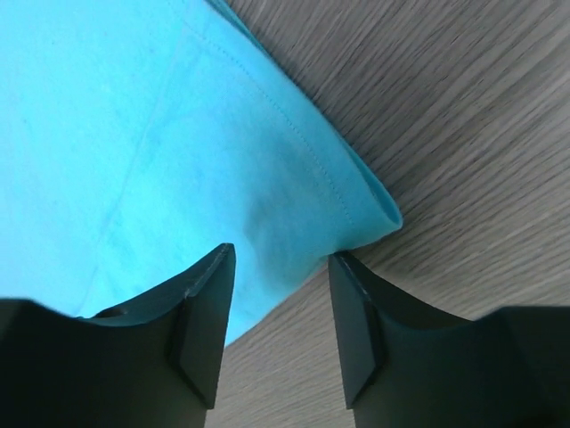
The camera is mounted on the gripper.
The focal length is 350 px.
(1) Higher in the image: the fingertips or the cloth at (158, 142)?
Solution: the cloth at (158, 142)
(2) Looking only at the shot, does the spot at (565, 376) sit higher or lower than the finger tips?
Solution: lower
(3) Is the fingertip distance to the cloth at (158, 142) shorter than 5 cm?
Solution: no
